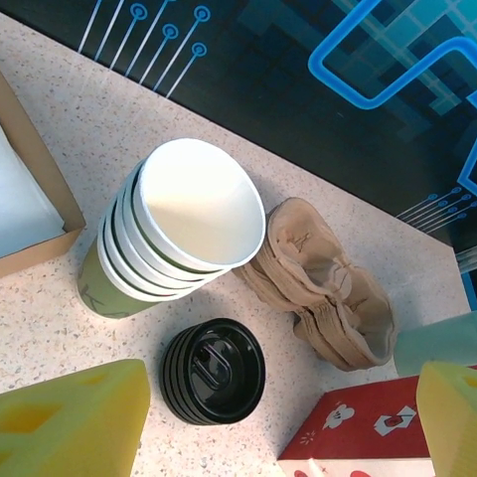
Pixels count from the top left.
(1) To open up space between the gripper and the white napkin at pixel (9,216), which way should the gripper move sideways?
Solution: right
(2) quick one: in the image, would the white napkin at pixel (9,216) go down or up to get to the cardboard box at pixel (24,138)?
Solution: up
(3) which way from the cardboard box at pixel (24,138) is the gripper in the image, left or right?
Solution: right
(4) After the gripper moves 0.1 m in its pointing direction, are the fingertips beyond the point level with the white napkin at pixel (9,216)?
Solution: no
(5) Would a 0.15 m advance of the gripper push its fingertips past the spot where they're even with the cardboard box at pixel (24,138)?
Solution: no
